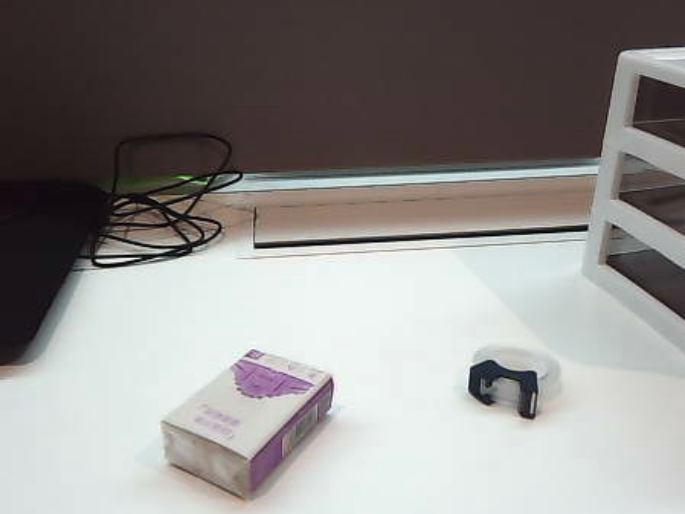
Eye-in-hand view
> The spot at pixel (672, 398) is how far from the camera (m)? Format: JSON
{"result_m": 0.385}
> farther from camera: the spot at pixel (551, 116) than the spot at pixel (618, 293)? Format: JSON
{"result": true}
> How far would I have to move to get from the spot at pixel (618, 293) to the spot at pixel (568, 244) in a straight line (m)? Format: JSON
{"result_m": 0.094}
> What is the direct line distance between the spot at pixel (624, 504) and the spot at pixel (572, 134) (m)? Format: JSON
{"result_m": 0.451}
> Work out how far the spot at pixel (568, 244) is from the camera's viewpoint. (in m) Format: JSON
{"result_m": 0.570}
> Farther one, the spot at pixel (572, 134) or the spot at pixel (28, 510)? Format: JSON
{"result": "spot at pixel (572, 134)"}
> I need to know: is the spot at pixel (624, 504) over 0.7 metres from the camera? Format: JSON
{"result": false}
